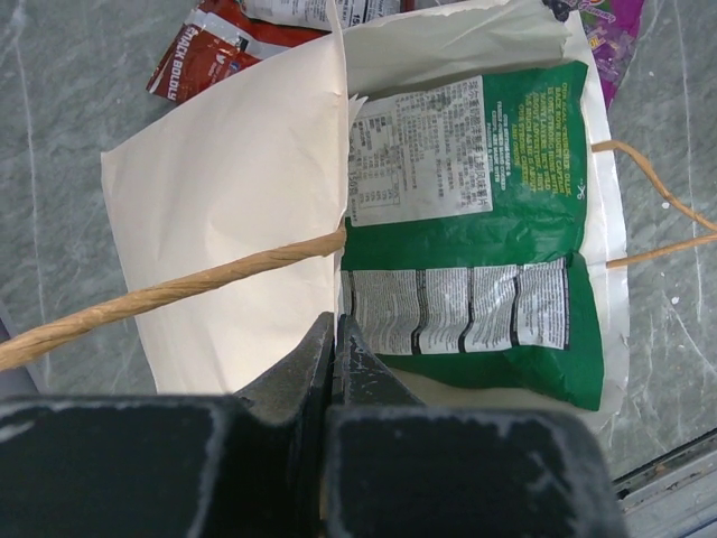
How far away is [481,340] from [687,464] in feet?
1.238

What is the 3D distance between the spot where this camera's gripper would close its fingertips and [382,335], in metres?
0.124

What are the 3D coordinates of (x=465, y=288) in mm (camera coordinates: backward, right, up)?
(-258, 63, -10)

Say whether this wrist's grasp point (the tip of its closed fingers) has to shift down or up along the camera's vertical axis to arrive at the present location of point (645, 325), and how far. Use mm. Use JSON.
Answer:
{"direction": "down", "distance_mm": 35}

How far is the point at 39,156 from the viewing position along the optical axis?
41.0 centimetres

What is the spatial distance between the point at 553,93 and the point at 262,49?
27.3 centimetres

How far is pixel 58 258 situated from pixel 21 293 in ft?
0.158

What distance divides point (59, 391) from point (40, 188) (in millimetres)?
194

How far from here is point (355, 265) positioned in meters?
0.290

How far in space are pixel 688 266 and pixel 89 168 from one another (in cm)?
59.5

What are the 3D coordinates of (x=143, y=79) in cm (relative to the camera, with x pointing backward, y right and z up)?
(-41.3, -20.3, 18.3)

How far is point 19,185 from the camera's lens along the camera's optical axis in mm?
410

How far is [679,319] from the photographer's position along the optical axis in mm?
437

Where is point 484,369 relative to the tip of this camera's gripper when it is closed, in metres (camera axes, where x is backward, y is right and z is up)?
(-0.088, 0.068, -0.034)

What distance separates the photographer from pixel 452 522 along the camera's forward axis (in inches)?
1.14

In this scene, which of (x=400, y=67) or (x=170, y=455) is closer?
(x=170, y=455)

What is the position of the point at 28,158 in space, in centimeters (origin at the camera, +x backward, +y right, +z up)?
(-41.0, -31.1, 10.7)

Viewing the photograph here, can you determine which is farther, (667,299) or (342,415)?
(667,299)

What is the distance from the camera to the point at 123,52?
1.352 feet

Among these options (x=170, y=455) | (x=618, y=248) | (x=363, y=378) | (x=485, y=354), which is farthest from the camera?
(x=618, y=248)

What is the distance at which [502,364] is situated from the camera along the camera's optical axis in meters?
0.230

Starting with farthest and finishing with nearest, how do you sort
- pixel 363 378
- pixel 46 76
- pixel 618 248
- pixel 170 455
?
pixel 46 76, pixel 618 248, pixel 363 378, pixel 170 455

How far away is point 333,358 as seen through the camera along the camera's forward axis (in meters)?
0.108

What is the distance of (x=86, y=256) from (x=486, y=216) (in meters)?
0.369

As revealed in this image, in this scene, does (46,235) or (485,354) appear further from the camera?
(46,235)

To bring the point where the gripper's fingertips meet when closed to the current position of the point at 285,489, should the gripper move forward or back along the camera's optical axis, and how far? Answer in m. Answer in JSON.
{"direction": "back", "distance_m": 0.094}

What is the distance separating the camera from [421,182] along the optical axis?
0.859 feet
